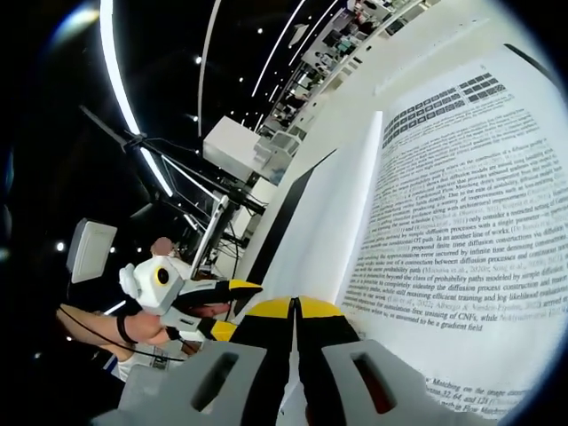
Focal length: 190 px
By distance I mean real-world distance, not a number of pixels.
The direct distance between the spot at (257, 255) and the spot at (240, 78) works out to 5028 millimetres.
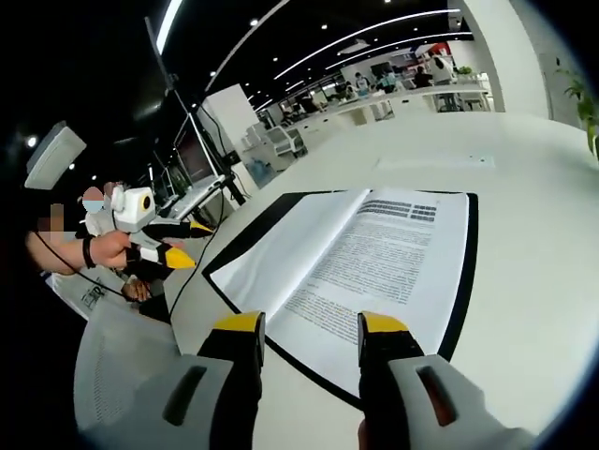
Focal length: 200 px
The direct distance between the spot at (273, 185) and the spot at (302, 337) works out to 596 millimetres.
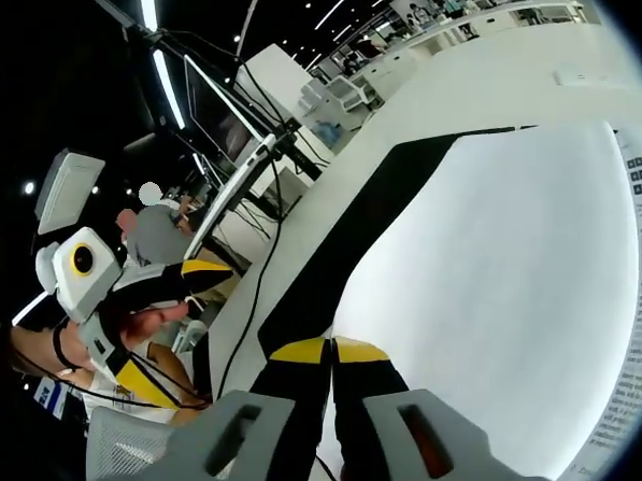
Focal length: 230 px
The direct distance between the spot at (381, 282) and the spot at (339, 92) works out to 3269 millimetres.
